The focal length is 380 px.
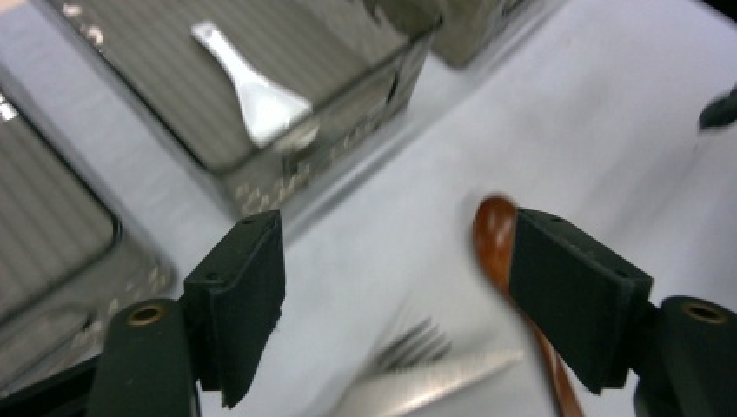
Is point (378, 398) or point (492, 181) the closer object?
point (378, 398)

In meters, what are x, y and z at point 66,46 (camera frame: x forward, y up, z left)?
(0.256, 0.112, 0.206)

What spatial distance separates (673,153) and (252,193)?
31.8 centimetres

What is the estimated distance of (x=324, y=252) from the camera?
8.96 inches

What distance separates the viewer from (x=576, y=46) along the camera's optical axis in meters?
0.326

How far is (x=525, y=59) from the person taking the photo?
1.020 feet

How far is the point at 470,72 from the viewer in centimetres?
29.8

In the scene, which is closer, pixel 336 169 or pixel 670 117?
pixel 336 169

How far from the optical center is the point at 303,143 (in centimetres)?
18.6

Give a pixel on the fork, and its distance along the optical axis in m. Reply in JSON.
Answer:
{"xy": [409, 344], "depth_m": 0.214}

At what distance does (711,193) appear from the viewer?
28.4cm

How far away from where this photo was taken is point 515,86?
298mm

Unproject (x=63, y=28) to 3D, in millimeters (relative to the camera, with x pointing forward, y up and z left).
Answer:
(261, 126, 212)

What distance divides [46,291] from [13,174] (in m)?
0.128

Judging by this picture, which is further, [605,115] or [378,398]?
[605,115]

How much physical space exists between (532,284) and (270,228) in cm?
6.5

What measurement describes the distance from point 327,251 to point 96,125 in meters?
0.167

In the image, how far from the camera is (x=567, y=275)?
0.259 feet
